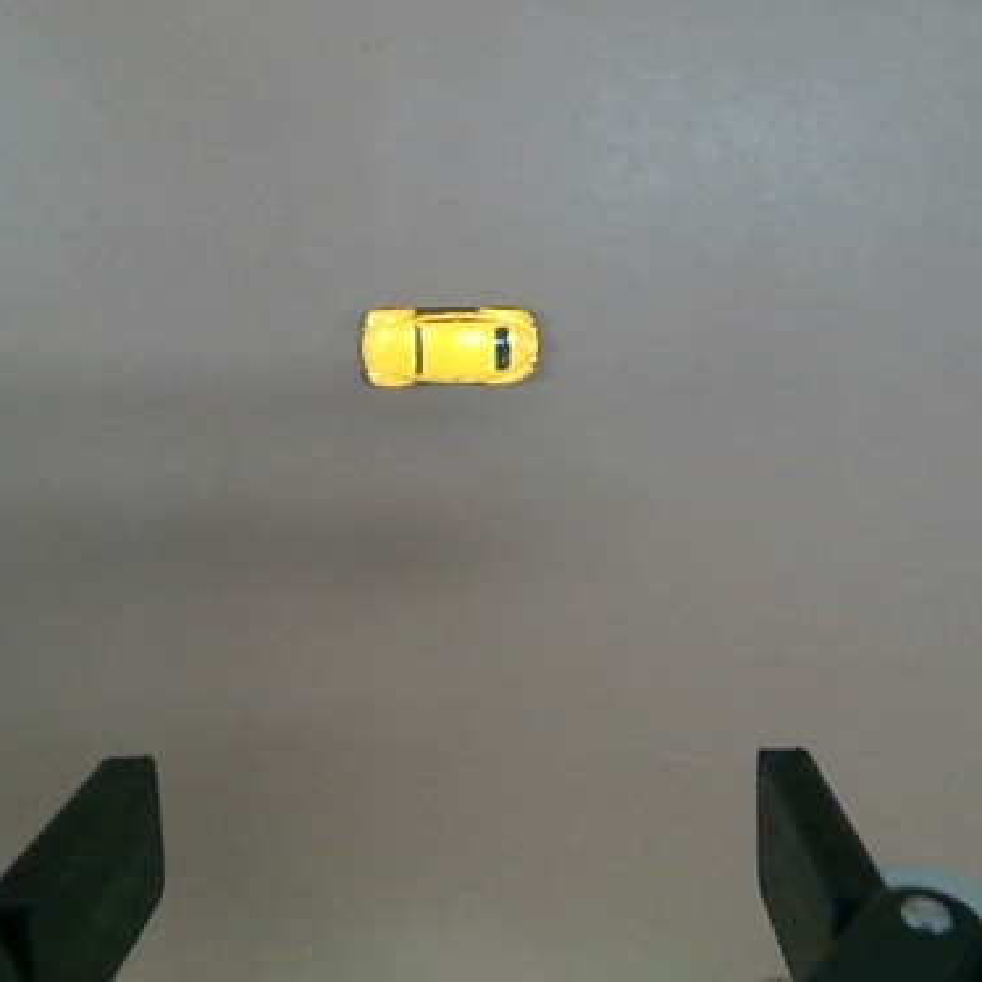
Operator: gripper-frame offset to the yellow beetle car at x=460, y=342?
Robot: Left: 2.4 centimeters / up: 4.2 centimeters / forward: 43.4 centimeters.
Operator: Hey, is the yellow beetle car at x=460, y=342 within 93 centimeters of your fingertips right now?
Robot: Yes.
